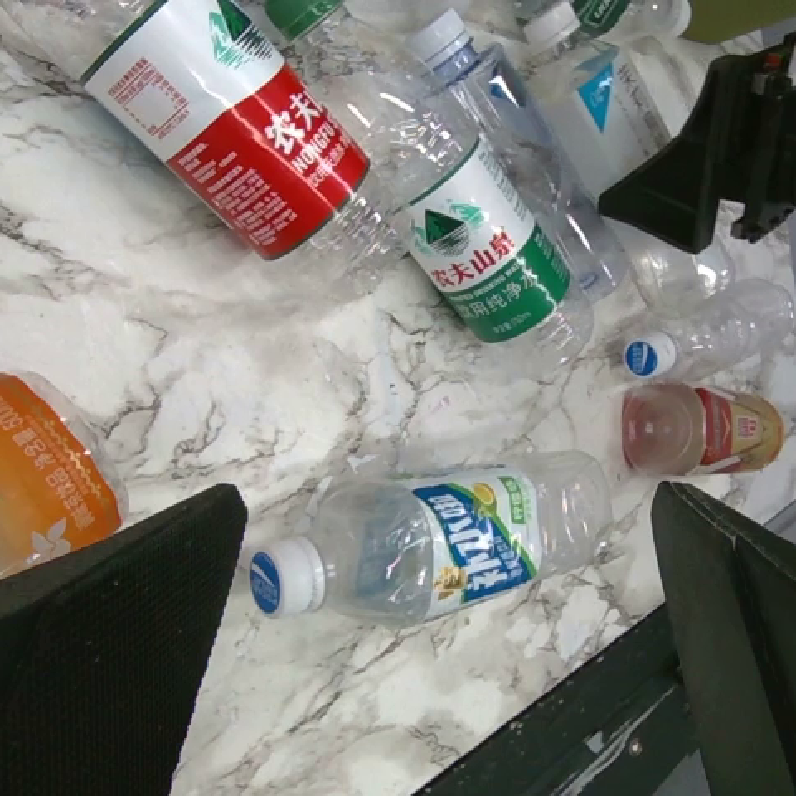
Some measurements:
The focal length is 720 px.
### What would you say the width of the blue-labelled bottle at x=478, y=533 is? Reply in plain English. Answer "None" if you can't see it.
To fit around the blue-labelled bottle at x=478, y=533, the fingers should spread 6 centimeters.

